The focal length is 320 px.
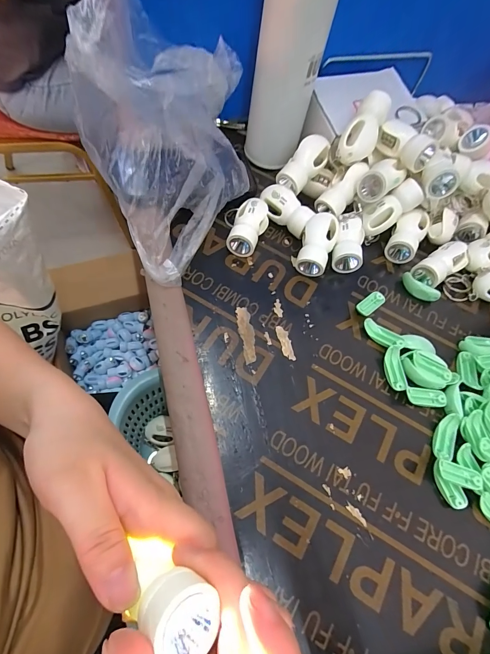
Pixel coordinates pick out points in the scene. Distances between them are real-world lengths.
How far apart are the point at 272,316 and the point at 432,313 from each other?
171 millimetres

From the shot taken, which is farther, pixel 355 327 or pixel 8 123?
pixel 8 123

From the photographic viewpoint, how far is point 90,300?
0.901m

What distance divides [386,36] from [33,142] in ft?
2.774

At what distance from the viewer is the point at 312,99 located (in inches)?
15.05

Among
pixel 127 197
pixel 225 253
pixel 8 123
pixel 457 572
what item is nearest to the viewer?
pixel 457 572

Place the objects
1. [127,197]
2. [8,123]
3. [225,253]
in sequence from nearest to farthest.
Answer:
[127,197]
[225,253]
[8,123]

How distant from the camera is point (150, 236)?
0.314 metres

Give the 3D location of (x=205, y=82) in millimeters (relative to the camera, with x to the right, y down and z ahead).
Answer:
(-24, -143, 202)

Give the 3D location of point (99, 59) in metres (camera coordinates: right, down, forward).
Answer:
(-0.073, -0.131, 0.166)

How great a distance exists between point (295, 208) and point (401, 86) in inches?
9.88

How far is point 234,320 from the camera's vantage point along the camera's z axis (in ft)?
1.033

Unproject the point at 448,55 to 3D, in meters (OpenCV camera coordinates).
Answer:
(0.247, -0.330, 0.440)

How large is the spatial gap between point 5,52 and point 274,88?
2.253 ft

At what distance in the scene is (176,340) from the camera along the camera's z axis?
0.283m

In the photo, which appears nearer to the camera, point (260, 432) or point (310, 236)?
point (260, 432)

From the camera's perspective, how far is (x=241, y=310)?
1.055 ft

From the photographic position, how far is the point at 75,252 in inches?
47.02

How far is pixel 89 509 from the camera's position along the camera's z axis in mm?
128

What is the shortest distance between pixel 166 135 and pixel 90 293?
67.2 cm

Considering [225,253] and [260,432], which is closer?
[260,432]

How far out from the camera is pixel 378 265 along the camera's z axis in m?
0.380

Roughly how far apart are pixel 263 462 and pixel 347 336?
0.149m
